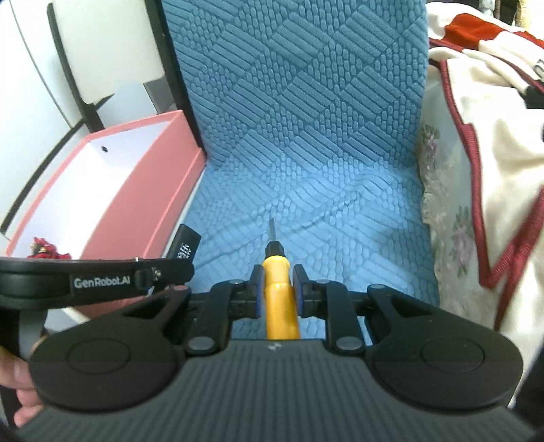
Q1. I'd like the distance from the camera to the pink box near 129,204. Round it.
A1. Roughly 10 in.

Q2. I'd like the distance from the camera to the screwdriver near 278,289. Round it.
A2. Roughly 5 in.

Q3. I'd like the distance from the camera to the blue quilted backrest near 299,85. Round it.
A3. Roughly 12 in.

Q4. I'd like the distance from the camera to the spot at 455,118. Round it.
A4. Roughly 7 in.

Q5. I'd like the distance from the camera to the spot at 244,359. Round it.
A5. Roughly 2 in.

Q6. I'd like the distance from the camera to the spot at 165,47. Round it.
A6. Roughly 11 in.

